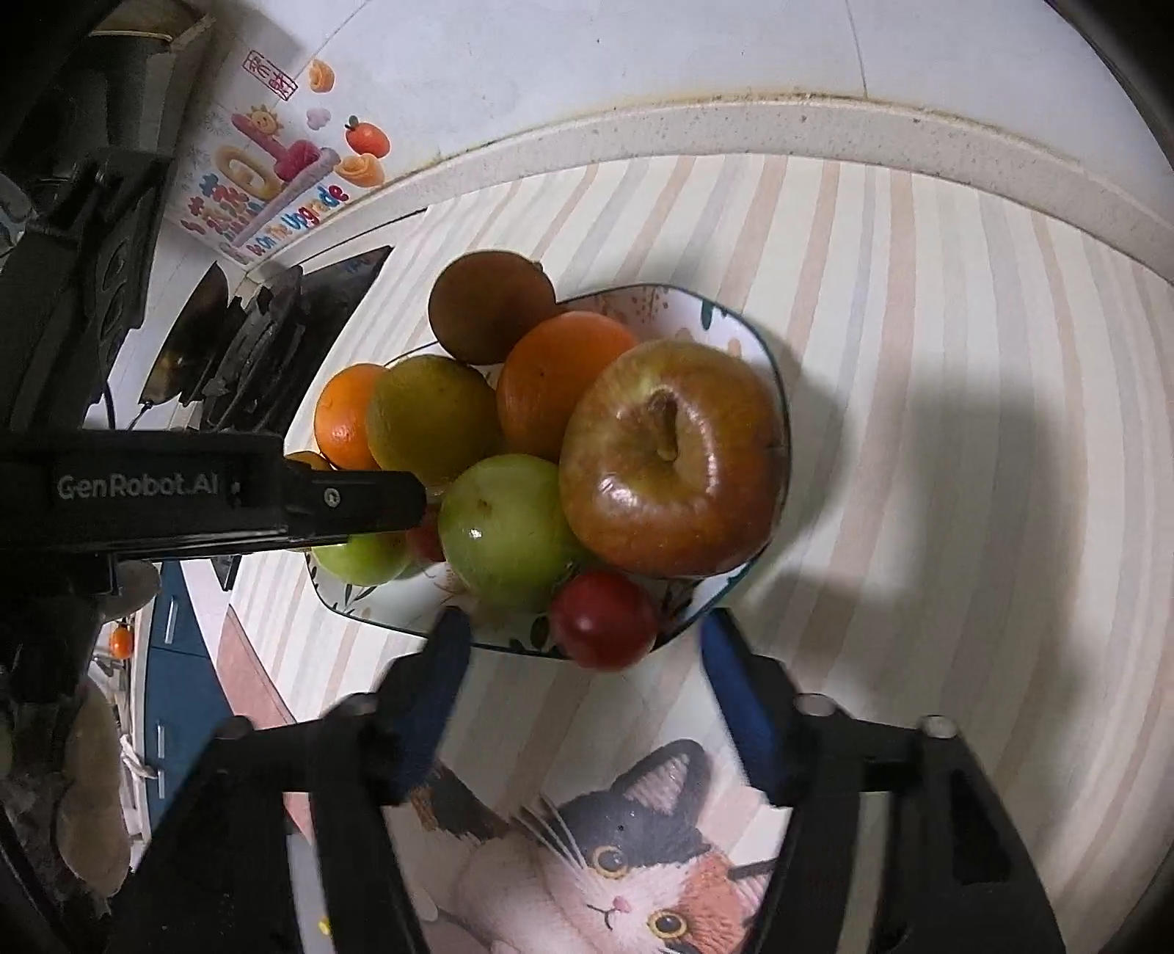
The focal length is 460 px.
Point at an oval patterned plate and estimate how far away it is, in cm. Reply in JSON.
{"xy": [405, 604], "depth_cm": 20.2}
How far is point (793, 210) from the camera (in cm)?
19.4
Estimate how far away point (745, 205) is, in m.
0.209
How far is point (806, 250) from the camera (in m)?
0.184
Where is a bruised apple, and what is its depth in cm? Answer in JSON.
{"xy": [674, 465], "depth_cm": 10.3}
